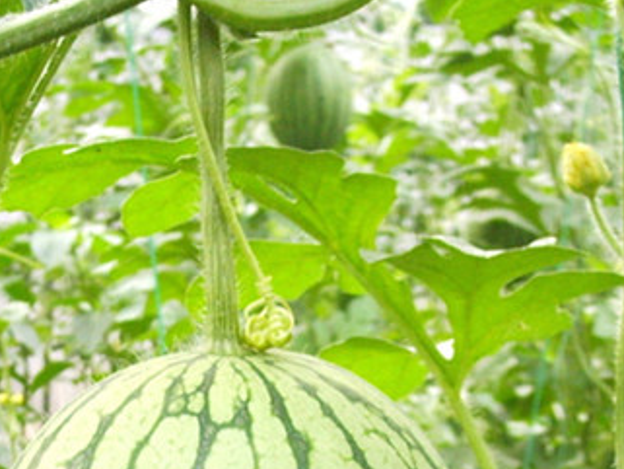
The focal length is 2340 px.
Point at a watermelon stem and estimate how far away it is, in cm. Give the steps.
Location: (210, 178)
Edge pixels: (183, 2), (230, 353)
Span in pixels = √((230 - 183)² + (353 - 2)²) = 354 px
Real span ≈ 13.0 cm
Distance = focal length · real span / span in pixels = 2340 · 13.0 / 354 = 85.9 cm
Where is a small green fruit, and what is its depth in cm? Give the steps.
Location: (310, 100)
Edge pixels: (304, 45), (313, 148)
Span in pixels = √((313 - 304)² + (148 - 45)²) = 103 px
Real span ≈ 9.2 cm
Distance = focal length · real span / span in pixels = 2340 · 9.2 / 103 = 209.0 cm
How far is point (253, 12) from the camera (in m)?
0.832
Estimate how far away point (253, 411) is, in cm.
82.6
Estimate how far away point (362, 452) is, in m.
0.829
